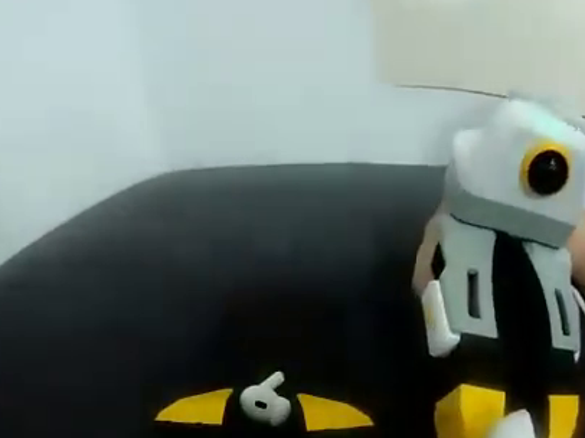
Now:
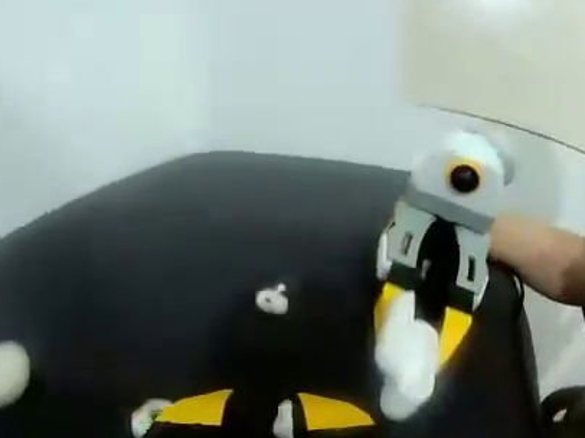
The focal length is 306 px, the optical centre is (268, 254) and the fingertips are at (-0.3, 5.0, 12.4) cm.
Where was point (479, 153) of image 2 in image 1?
[561, 131]
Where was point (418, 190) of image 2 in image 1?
[472, 196]
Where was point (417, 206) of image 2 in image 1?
[466, 221]
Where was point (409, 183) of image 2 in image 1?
[452, 186]
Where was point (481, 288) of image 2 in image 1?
[577, 339]
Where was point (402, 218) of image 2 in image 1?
[453, 245]
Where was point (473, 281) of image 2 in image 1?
[569, 334]
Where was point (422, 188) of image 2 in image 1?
[480, 191]
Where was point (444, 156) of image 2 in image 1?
[517, 140]
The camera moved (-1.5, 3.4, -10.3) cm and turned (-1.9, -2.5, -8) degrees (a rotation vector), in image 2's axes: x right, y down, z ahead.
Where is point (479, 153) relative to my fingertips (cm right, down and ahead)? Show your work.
Match in image 1: (561, 131)
Lens distortion: too large to triangulate
Depth ≈ 17.2 cm
Right of the camera ≈ 15.1 cm
Down from the camera ≈ -7.2 cm
From the fingertips = (right, down, depth) − fingertips = (15.1, -7.2, 17.2) − (-0.3, 5.0, 12.4) = (15.4, -12.2, 4.8) cm
Would the fingertips close on that exact spot? no
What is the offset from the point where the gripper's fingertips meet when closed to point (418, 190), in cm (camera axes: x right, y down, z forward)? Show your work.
Match in image 1: (472, 196)
Lens distortion: too large to triangulate
Depth ≈ 21.2 cm
Right of the camera ≈ 11.6 cm
Down from the camera ≈ -4.9 cm
From the fingertips = (right, down, depth) − fingertips = (11.6, -4.9, 21.2) − (-0.3, 5.0, 12.4) = (11.9, -9.9, 8.8) cm
Would the fingertips close on that exact spot? no
